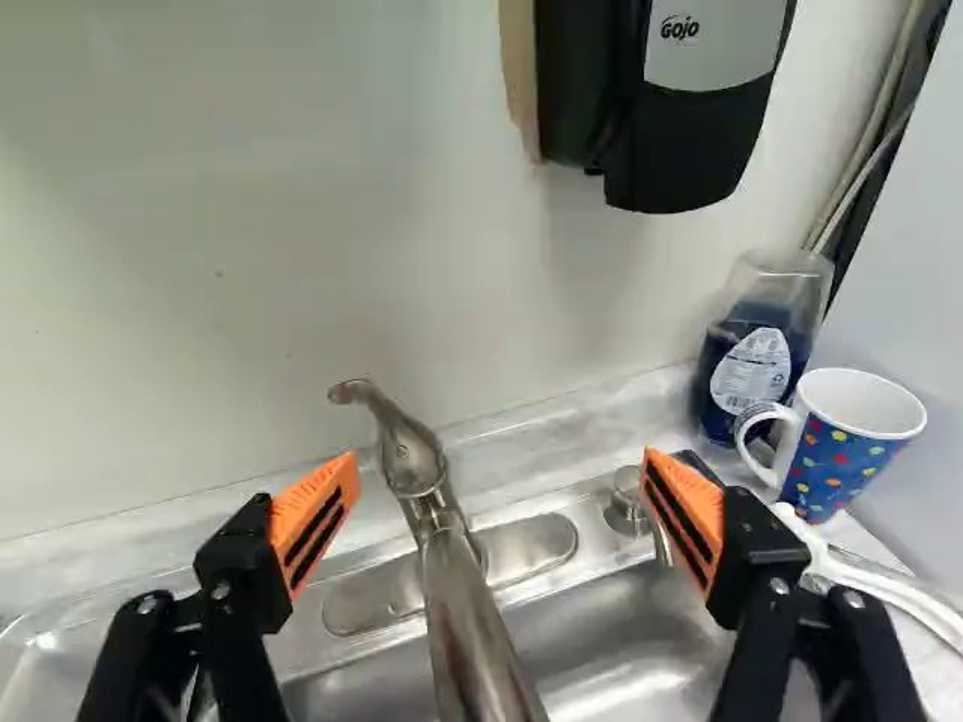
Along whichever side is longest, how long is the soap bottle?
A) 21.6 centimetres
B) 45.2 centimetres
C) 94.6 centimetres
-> A)
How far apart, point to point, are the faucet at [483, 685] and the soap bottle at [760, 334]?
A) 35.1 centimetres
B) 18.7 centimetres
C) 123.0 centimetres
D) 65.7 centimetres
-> A)
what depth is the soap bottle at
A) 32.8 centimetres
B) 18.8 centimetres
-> A)
